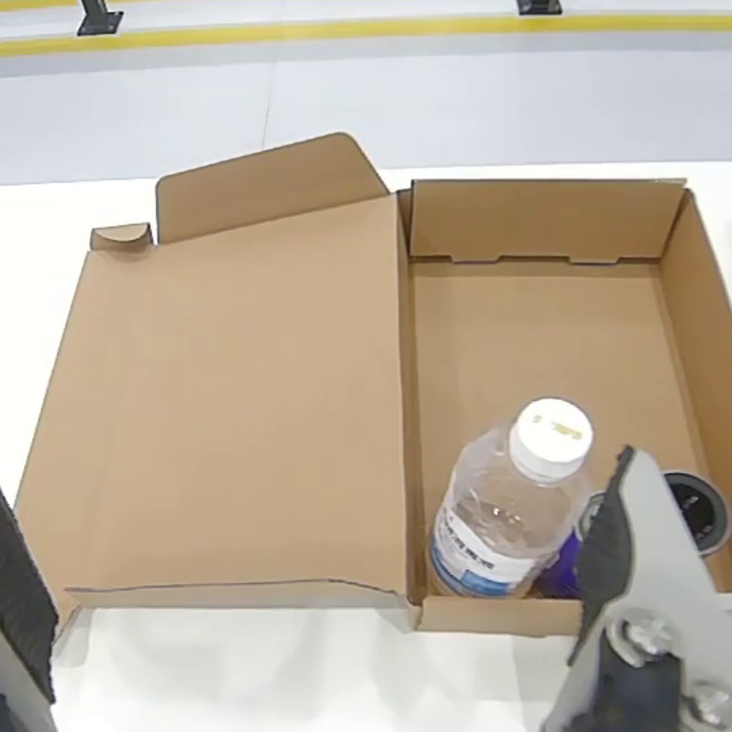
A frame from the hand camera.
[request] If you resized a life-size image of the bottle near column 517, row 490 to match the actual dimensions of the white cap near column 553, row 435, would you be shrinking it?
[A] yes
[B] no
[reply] [A] yes
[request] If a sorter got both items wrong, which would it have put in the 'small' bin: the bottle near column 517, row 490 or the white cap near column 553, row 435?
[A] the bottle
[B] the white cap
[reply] [A] the bottle
